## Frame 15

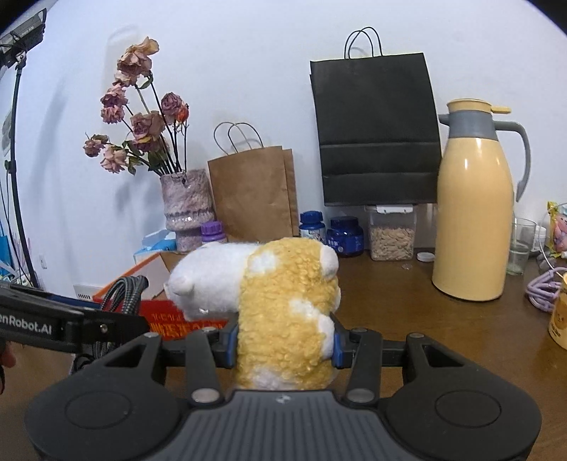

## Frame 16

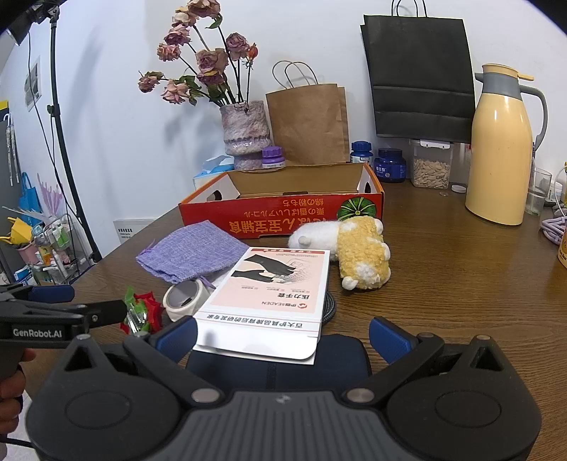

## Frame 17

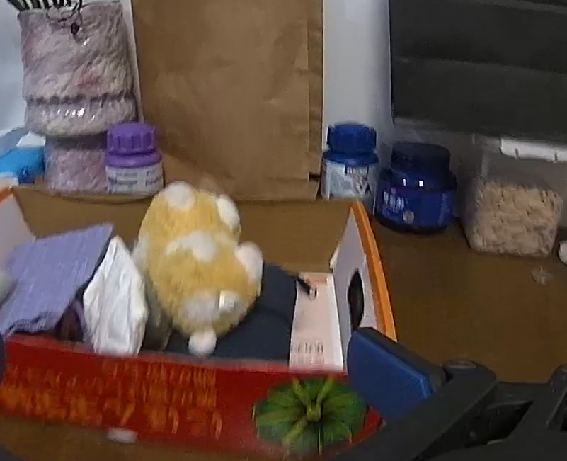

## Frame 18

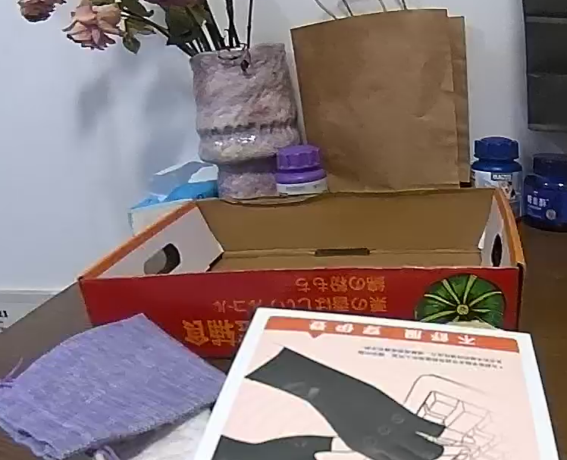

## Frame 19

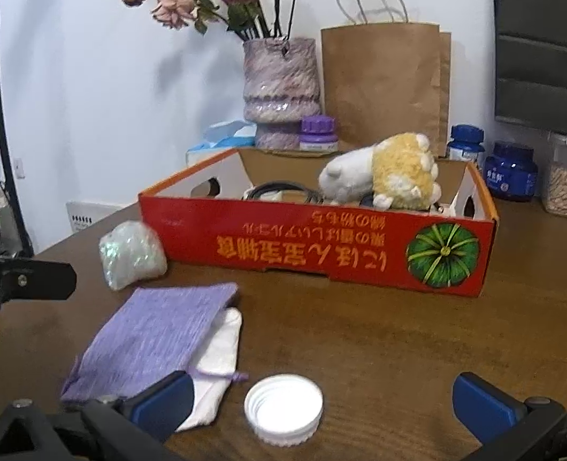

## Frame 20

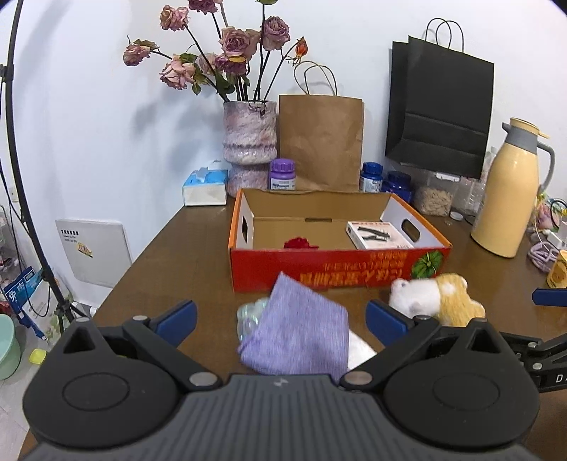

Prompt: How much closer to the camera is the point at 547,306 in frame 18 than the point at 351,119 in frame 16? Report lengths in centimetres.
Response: 22.5 centimeters

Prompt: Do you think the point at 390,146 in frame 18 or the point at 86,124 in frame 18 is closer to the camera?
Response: the point at 390,146 in frame 18

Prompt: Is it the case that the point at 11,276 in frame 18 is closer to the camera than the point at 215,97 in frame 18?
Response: no

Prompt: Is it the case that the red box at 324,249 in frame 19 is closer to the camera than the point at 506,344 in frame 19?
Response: no

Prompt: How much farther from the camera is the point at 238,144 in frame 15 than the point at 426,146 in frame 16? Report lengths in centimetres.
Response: 13.2 centimeters

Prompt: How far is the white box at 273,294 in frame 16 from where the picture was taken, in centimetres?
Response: 21.4 centimeters

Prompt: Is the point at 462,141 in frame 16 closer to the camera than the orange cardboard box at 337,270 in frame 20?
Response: no

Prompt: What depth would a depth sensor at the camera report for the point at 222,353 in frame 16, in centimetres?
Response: 17.9 centimeters

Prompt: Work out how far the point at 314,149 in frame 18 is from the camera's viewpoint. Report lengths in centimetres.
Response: 69.3 centimeters

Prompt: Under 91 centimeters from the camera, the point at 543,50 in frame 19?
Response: yes

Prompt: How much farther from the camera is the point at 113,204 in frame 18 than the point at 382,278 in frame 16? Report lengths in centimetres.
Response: 74.0 centimeters

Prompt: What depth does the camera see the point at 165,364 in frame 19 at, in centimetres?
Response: 22.3 centimeters

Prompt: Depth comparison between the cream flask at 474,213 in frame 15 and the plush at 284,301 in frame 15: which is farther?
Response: the cream flask

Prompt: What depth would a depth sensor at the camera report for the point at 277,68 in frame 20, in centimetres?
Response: 56.4 centimeters

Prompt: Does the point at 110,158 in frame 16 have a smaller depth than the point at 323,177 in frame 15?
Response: no

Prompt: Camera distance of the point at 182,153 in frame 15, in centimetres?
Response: 66.7 centimeters

